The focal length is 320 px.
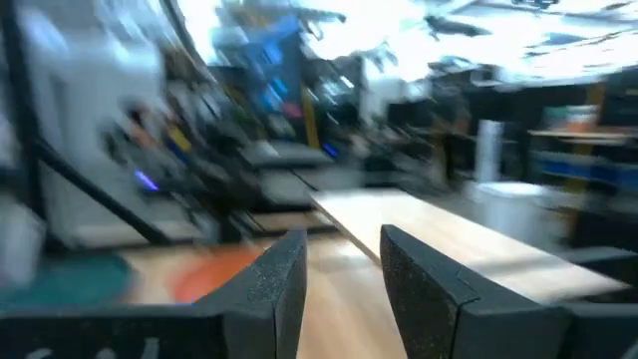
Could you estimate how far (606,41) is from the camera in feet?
10.844

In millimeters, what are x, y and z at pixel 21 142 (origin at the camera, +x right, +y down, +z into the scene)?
(-562, -76, 606)

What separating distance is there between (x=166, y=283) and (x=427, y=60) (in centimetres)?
381.8

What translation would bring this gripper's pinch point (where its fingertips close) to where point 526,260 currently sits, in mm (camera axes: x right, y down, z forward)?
(215, 67, 236)

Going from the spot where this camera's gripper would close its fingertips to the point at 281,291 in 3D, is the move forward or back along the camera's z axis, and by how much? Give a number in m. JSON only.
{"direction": "back", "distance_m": 0.046}

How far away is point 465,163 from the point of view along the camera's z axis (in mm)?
3565

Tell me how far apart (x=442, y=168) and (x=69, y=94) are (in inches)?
143.07

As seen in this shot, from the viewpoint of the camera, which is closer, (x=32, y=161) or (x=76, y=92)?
(x=32, y=161)

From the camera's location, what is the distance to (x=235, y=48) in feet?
7.780

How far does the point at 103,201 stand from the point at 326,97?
2.887 m

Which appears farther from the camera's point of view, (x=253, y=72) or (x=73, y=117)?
(x=73, y=117)

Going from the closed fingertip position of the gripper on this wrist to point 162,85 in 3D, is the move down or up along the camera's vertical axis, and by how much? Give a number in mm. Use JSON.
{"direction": "up", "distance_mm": 820}

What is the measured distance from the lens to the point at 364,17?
3.507m

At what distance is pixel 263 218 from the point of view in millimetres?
893

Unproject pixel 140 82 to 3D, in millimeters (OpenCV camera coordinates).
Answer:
(-1472, -826, 2653)

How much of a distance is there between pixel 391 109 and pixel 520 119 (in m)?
1.326

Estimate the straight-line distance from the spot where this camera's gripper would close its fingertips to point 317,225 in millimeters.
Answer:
754

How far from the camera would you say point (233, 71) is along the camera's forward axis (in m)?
2.237

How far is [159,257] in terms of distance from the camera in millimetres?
691

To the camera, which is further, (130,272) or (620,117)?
(620,117)

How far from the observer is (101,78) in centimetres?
262.5

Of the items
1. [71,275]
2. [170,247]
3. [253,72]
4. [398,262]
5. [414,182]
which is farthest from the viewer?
[414,182]

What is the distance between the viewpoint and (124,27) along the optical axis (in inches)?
101.21

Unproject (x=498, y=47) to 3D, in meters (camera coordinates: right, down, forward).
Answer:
(2.037, -1.511, 3.589)

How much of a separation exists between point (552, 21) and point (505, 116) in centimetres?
120.4

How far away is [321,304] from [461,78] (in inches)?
142.11

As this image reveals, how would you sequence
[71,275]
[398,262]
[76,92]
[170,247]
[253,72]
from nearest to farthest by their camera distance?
1. [398,262]
2. [71,275]
3. [170,247]
4. [253,72]
5. [76,92]
